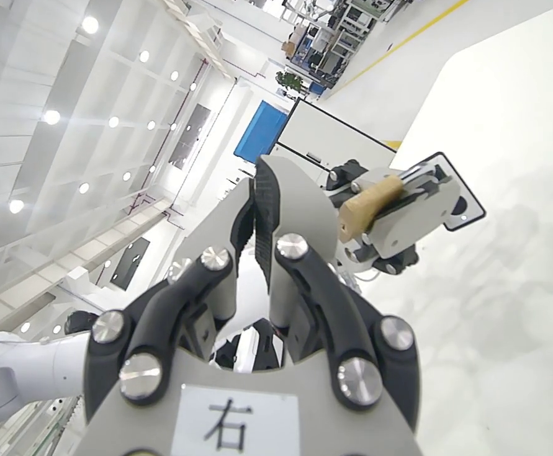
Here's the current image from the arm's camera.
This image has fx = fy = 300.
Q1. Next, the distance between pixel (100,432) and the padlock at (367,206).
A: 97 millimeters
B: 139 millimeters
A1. B

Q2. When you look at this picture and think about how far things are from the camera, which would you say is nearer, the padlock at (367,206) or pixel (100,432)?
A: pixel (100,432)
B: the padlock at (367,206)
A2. A

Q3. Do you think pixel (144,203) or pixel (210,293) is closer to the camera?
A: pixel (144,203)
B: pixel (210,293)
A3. B

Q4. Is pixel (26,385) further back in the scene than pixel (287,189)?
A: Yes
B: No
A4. A

